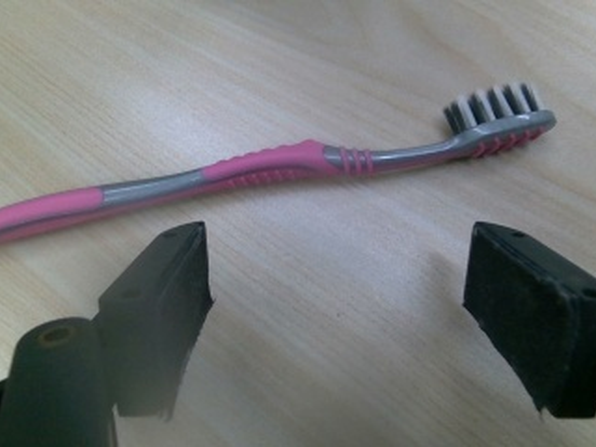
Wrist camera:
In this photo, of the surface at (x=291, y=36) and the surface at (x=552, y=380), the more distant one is the surface at (x=291, y=36).
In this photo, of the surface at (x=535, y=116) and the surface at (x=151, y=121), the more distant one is the surface at (x=151, y=121).
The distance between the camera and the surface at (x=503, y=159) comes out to 12.8 cm.
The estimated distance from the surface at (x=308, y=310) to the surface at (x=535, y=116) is 8.8 cm.
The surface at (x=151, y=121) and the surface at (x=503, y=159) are 11.9 cm apart.
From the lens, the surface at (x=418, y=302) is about 11.9 cm away.
